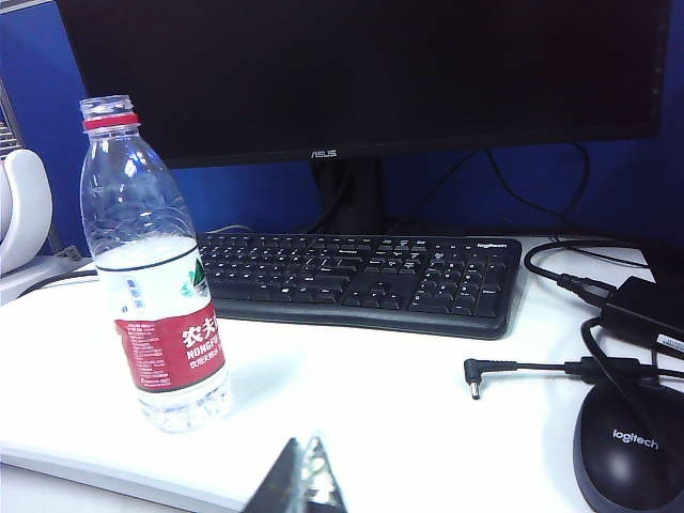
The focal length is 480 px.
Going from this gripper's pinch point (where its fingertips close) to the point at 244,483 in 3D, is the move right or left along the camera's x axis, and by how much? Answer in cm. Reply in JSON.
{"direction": "left", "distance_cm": 5.3}

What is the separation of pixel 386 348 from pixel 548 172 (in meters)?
0.337

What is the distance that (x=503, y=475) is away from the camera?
0.909ft

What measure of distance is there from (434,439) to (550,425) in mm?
73

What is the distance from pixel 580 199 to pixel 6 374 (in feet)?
2.101

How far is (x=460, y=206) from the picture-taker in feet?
2.150

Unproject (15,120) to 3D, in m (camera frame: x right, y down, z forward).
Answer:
(-0.612, -0.248, 0.896)

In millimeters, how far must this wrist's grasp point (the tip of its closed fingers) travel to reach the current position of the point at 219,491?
230

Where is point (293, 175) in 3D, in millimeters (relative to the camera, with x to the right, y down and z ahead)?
(-80, -116, 714)

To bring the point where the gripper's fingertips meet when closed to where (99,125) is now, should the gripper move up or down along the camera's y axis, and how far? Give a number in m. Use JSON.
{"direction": "up", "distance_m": 0.110}

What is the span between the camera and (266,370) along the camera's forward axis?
40.4 cm

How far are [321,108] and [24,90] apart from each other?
0.666 meters

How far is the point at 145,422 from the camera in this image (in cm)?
35.7

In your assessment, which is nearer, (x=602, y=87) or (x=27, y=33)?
(x=602, y=87)

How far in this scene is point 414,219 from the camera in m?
0.684

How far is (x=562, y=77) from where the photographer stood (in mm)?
416

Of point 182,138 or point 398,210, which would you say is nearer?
point 182,138

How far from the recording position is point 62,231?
0.967m

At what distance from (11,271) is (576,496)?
0.800m

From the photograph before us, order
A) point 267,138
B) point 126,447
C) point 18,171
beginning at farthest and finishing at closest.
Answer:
point 18,171 → point 267,138 → point 126,447

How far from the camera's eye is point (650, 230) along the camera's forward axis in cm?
58.1

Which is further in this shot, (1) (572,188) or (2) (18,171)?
(2) (18,171)

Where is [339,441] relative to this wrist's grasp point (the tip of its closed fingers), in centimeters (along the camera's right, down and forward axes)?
(0.3, 8.5, 22.2)

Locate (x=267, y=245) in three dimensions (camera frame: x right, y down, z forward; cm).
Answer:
(-9.9, -1.2, 59.5)

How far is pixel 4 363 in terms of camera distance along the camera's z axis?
0.462 m

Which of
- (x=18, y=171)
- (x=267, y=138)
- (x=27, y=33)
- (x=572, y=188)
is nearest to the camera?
(x=267, y=138)

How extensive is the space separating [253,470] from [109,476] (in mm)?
95
